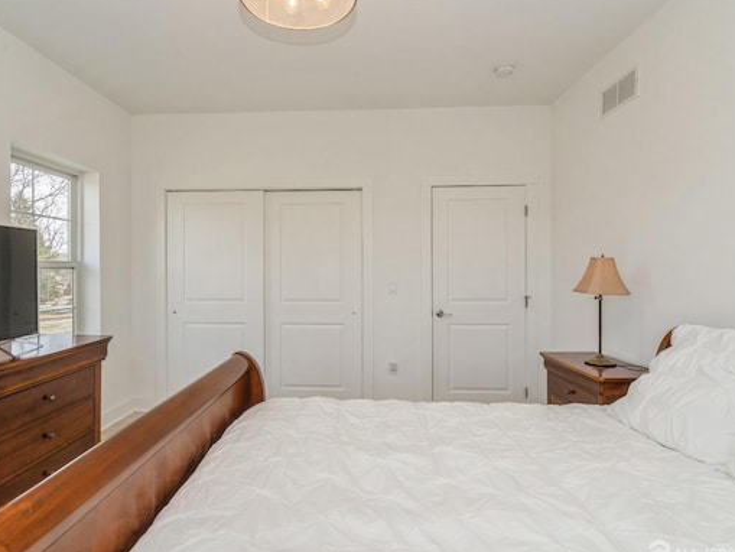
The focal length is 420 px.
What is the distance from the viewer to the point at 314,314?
12.1ft

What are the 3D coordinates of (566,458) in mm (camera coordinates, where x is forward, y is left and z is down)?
(1341, -605, 558)

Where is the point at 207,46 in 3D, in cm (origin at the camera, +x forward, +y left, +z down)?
(252, 98, -140)

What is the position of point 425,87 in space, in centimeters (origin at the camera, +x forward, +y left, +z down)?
(317, -42, -140)

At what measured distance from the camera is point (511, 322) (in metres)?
3.65

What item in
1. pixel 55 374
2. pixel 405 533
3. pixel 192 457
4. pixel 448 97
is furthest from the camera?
pixel 448 97

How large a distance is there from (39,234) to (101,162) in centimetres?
75

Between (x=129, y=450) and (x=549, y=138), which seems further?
(x=549, y=138)

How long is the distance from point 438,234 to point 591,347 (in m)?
1.40

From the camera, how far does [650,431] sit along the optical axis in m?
1.51

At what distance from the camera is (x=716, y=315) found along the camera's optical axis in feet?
6.45

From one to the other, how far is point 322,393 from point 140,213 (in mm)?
2252

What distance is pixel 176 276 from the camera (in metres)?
3.62

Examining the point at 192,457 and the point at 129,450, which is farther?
the point at 192,457

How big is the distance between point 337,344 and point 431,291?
93cm

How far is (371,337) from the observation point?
11.9 feet

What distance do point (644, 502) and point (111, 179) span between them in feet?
12.4

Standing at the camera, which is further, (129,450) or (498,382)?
(498,382)

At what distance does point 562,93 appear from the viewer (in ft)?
11.0

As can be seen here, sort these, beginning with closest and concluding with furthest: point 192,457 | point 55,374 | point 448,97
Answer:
1. point 192,457
2. point 55,374
3. point 448,97

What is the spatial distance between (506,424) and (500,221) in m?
2.32

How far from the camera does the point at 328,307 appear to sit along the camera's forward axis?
12.1ft

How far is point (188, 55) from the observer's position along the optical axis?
8.57 ft
